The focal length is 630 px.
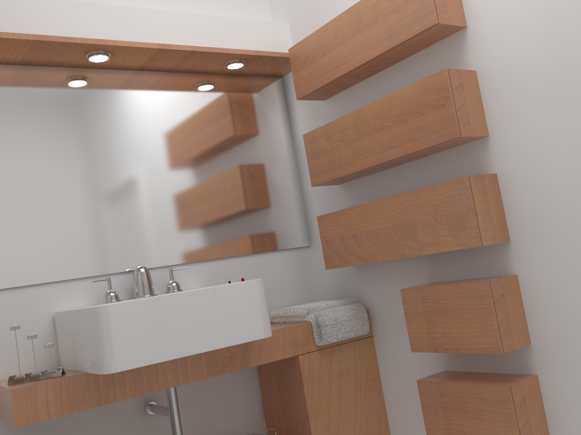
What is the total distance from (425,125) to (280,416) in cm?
141

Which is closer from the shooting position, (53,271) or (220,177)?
(53,271)

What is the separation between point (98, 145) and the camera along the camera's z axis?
8.69ft

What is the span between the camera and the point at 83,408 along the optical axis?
6.94 ft

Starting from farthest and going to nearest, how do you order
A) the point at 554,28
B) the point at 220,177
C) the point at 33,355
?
1. the point at 220,177
2. the point at 33,355
3. the point at 554,28

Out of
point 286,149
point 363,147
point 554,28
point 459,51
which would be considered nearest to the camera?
point 554,28

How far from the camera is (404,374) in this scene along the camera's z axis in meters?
2.73

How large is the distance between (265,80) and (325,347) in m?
1.38

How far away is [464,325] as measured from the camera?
2234 mm

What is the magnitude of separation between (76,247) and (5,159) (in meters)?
0.44

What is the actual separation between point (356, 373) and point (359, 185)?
830 mm

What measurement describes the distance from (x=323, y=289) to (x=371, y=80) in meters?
1.05

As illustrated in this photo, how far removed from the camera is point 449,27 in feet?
7.47

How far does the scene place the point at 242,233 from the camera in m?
2.98

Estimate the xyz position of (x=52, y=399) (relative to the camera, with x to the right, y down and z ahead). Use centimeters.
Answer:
(-78, 60, 206)

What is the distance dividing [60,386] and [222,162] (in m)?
1.29

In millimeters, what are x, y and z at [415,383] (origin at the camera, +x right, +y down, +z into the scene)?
(526, 697, 2679)

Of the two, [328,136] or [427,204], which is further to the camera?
[328,136]

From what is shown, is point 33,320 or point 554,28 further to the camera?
point 33,320

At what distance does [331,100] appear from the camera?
2964 millimetres

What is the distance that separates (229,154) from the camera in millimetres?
3008

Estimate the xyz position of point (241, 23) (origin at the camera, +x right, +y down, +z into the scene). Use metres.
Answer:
(-0.24, -0.93, 3.01)

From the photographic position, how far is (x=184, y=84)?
2.93 m
